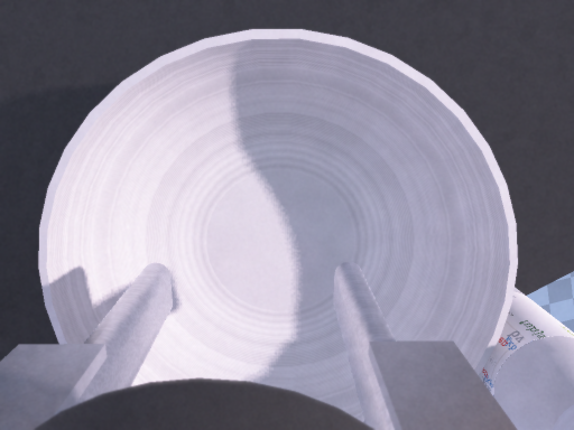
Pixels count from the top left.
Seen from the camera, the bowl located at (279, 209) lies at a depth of 202 mm.
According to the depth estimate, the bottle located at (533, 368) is 153 mm from the camera.
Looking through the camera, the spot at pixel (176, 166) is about 188 mm away.
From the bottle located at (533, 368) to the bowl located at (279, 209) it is 122 mm.
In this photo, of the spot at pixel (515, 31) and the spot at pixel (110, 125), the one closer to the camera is the spot at pixel (110, 125).
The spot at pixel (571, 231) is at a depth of 210 mm.
